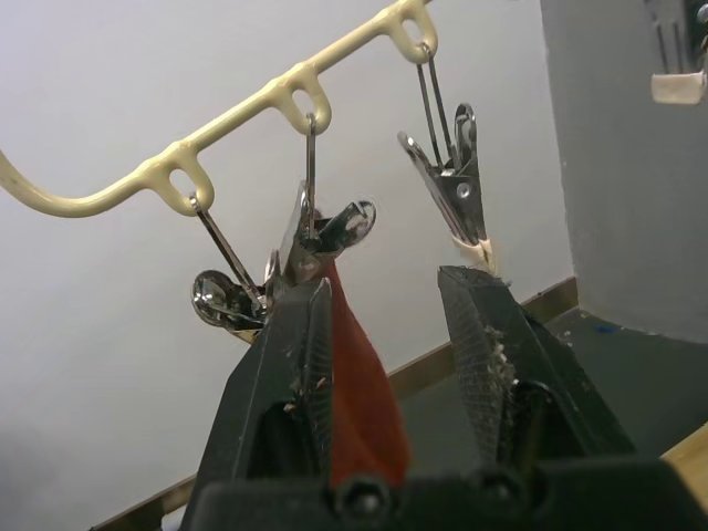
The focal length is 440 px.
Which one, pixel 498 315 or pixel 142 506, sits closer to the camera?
pixel 498 315

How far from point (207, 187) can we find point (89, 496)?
0.910 meters

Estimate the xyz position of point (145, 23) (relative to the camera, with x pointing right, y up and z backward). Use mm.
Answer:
(-282, 323, -583)

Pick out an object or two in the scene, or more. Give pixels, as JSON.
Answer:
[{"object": "clip", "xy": [312, 229]}]

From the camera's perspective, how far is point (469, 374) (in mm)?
80

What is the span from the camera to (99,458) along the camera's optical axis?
78.5 centimetres

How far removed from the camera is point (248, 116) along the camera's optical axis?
6.83 inches

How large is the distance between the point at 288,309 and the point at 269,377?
17 mm

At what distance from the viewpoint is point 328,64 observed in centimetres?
18.3

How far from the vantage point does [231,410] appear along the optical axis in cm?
6.6

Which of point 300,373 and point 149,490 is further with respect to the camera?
point 149,490

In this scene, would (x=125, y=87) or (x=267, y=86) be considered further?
(x=125, y=87)

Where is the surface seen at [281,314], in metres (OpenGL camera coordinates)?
(-0.013, -0.010, -0.081)

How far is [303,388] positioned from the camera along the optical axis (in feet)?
0.217

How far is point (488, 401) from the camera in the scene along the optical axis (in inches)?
2.79

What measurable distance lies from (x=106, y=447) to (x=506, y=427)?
90.9 centimetres

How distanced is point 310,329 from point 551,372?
0.040 metres

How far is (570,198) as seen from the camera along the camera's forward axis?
2.401 feet
